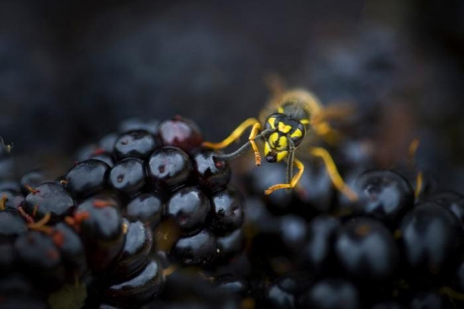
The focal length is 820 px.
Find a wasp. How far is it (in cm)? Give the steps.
Location: (289, 136)
Edge pixels: (204, 142), (335, 140)
Size in the image = √((335 − 204)² + (142 − 140)²) = 131 px
True size ≈ 1.1 cm
Distance = focal length × true size ÷ size in the image = 820 × 1.1 ÷ 131 = 6.9 cm
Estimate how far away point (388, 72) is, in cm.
8.8
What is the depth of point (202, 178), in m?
0.061
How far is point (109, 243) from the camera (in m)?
0.055
